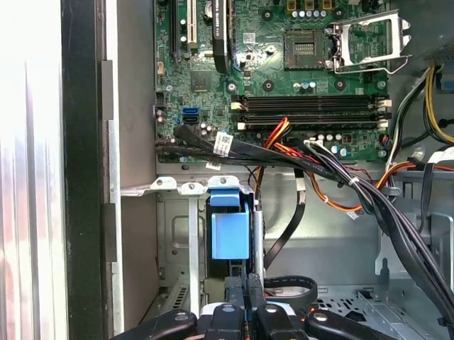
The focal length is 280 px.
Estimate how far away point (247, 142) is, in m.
0.298
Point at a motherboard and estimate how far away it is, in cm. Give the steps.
Pixel: (243, 64)
Opposite edges: (155, 80), (386, 80)
Size in the image = 386 − 155 = 231 px
True size ≈ 24.3 cm
Distance = focal length × true size ÷ size in the image = 280 × 24.3 ÷ 231 = 29.5 cm
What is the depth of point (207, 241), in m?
0.161
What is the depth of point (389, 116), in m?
0.275
